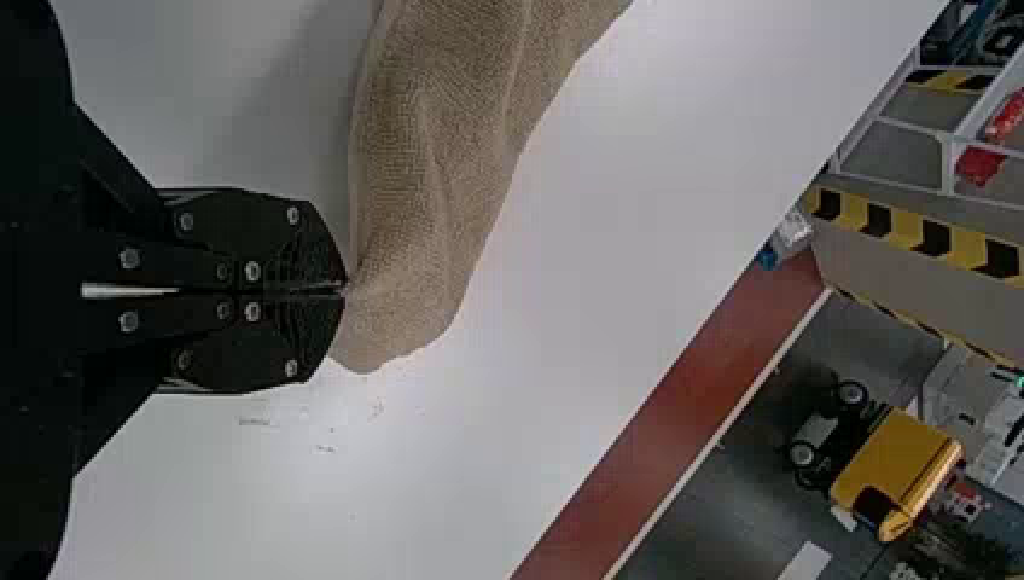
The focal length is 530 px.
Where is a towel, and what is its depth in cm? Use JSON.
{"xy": [472, 59], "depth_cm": 23.0}
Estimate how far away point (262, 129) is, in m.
0.21
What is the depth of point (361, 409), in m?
0.31
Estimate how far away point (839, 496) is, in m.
3.30
